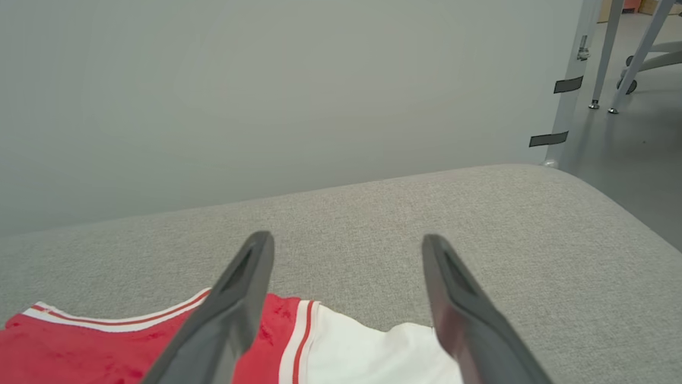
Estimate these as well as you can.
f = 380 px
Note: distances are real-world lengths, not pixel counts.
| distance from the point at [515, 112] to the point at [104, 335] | 63.3 cm |
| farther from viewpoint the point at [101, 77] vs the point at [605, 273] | The point at [101, 77] |
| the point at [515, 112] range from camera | 62.3 cm |
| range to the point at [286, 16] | 51.8 cm |
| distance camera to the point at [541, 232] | 34.0 cm |
